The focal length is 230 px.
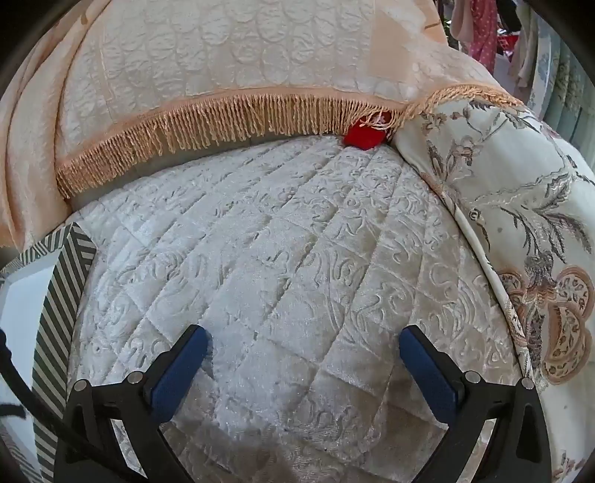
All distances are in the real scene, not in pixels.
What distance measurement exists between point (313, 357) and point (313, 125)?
234 mm

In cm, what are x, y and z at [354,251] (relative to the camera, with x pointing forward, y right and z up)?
(13.7, 3.3, 0.7)

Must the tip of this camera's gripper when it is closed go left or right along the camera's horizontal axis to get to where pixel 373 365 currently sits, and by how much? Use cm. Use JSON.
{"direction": "right", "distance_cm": 3.4}

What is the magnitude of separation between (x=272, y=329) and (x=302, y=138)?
22.1 centimetres

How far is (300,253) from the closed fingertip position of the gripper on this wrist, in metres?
0.04

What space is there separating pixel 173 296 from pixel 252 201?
9.3cm

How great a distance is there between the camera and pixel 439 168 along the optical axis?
0.604 feet

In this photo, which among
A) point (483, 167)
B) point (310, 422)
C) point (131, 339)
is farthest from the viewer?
point (483, 167)

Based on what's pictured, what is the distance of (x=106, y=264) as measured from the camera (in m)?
0.15

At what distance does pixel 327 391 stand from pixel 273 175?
6.90 inches

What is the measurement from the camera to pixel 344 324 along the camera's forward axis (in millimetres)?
109

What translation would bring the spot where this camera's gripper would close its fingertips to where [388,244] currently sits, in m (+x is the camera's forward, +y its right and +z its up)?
(0.012, 0.057, 0.049)

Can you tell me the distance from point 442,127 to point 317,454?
11.06 inches

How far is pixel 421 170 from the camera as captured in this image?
20.2 centimetres

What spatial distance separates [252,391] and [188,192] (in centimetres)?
18.2

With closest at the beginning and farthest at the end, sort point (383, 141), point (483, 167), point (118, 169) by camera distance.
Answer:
point (483, 167)
point (118, 169)
point (383, 141)

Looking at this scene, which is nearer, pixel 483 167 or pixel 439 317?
pixel 439 317

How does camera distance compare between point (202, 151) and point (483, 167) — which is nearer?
point (483, 167)

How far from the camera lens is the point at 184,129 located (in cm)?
18.1

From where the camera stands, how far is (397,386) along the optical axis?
0.09 meters

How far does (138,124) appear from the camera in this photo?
156 mm

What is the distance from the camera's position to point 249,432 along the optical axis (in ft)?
0.26

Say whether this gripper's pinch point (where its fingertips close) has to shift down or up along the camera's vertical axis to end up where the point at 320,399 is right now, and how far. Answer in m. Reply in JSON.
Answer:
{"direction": "down", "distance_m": 0.023}

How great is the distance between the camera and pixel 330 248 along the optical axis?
13.9cm

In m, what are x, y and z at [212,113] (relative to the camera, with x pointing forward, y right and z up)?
(0.180, -0.085, 0.148)

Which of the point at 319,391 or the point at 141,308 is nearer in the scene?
the point at 319,391

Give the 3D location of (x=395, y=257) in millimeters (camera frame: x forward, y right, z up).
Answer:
(135, 60, 4)
